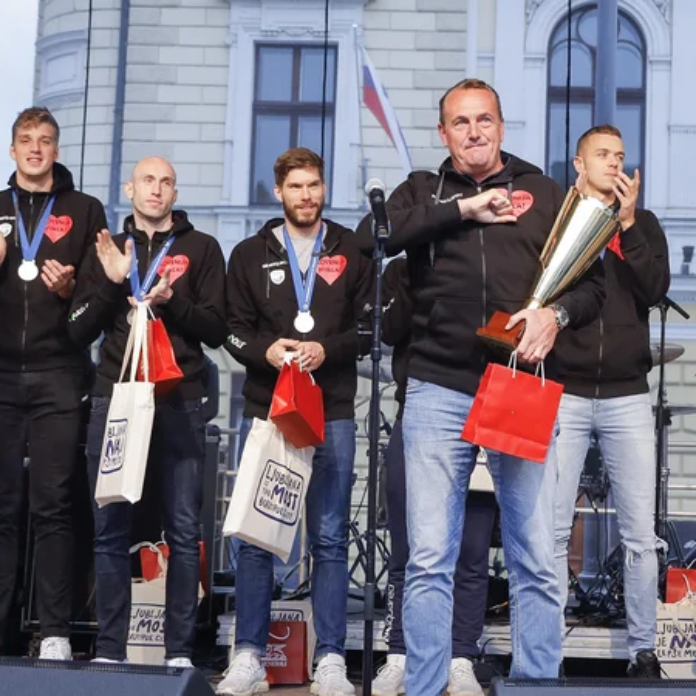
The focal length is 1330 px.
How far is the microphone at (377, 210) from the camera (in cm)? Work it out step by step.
Edges: (373, 178), (383, 240)
Real size across the line of sight ~ 16.2 cm
Size in the image = sqrt((383 - 373)**2 + (240 - 178)**2) = 63 px
Distance from the camera = focal length * real size / size in the image = 1330 * 16.2 / 63 = 342.0 cm
